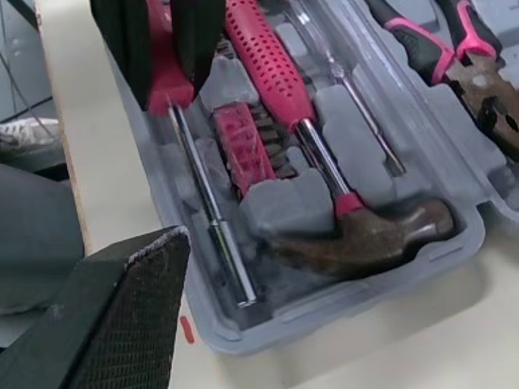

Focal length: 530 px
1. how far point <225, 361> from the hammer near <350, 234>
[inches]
Just about 2.7 in.
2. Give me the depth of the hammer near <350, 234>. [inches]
The camera is 8.2 in from the hammer near <350, 234>.
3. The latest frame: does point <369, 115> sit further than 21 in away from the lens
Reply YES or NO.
NO.
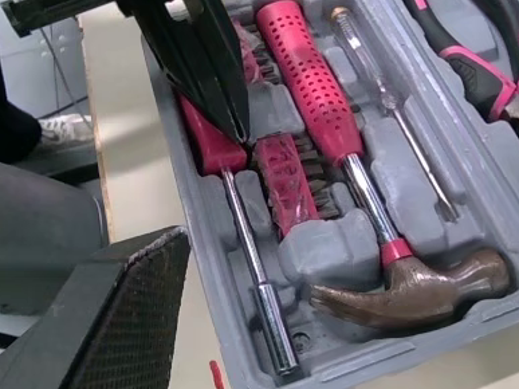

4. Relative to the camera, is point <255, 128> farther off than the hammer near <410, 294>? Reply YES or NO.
YES.
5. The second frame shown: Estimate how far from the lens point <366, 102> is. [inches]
Its depth is about 9.7 in.
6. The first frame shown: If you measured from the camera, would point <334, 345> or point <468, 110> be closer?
Point <334, 345>, it seems.
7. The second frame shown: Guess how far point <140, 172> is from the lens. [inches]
10.1 in from the camera.
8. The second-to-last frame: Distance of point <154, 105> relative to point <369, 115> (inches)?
It's about 3.8 in.
